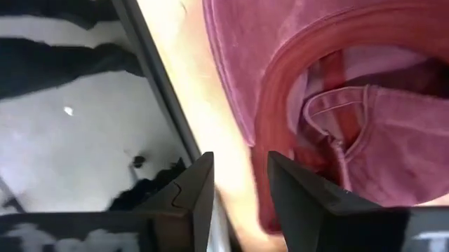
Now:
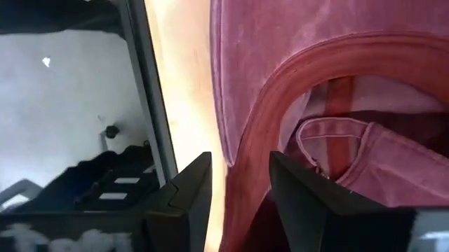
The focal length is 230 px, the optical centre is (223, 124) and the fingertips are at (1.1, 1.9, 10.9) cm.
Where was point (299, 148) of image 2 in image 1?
[309, 123]
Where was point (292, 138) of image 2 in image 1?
[302, 117]
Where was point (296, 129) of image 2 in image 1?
[302, 108]
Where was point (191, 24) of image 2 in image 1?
[194, 46]
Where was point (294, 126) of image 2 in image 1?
[300, 106]
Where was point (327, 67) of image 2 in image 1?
[314, 48]
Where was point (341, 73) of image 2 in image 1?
[328, 50]
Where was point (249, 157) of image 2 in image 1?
[266, 138]
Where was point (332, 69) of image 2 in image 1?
[319, 49]
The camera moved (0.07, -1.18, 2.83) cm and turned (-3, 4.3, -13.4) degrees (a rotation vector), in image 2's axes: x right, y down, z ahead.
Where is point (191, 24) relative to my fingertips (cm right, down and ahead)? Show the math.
Match in image 1: (194, 46)
Lens distortion: small
Without the rotation = (194, 46) rotated by (3, -4.3, 13.4) degrees = (197, 25)
Shift in x = 197 - 191 = 6 px, too small to triangulate
Depth ≈ 16.8 cm
Right of the camera = (x - centre x) · depth / focal length = (191 - 223) · 16.8 / 230 = -2.3 cm
Down from the camera = (y - centre y) · depth / focal length = (24 - 124) · 16.8 / 230 = -7.3 cm
Offset = (right, down, depth) - fingertips = (-2.3, -7.3, 16.8) - (1.1, 1.9, 10.9) = (-3.4, -9.2, 5.9) cm
If I closed now, would that point be between the fingertips? no
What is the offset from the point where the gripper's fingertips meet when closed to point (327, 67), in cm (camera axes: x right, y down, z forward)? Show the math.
Match in image 1: (314, 48)
Lens distortion: small
Without the rotation = (314, 48) rotated by (3, -4.3, 13.4) degrees = (312, 58)
Shift in x = 312 - 327 = -15 px
Pixels from centre = 312 - 223 = 89 px
Depth = (focal length · move right - pixels from centre · move ahead) / shift = (230 · 0.07 - 89 · 2.83) / (-15) = (16.1 - 251.87) / (-15) = -235.77 / (-15) = 15.7 cm
Right of the camera = (x - centre x) · depth / focal length = (327 - 223) · 15.7 / 230 = 7.1 cm
Down from the camera = (y - centre y) · depth / focal length = (67 - 124) · 15.7 / 230 = -3.9 cm
Offset = (right, down, depth) - fingertips = (7.1, -3.9, 15.7) - (1.1, 1.9, 10.9) = (6.0, -5.8, 4.8) cm
If I closed now, would that point be between the fingertips? no
